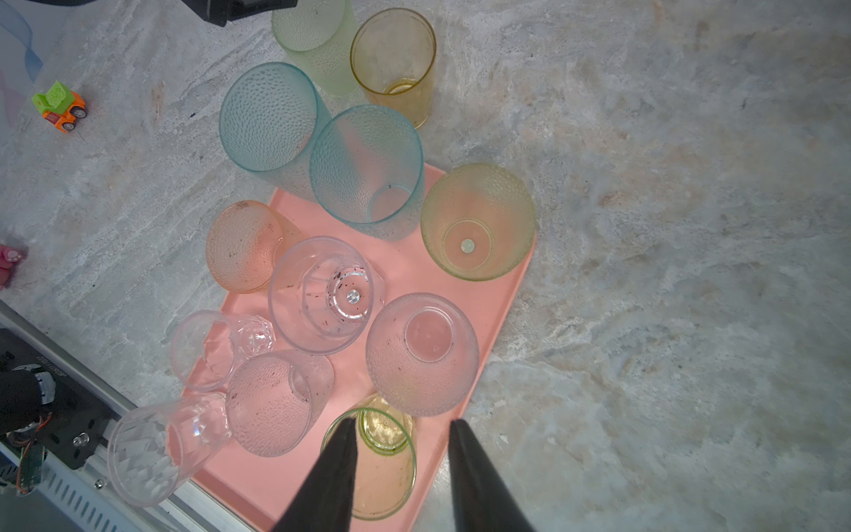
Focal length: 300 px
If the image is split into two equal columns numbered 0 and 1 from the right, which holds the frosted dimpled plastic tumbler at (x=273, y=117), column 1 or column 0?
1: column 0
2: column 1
2
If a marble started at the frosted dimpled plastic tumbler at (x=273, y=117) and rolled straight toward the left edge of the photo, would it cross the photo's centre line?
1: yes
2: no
2
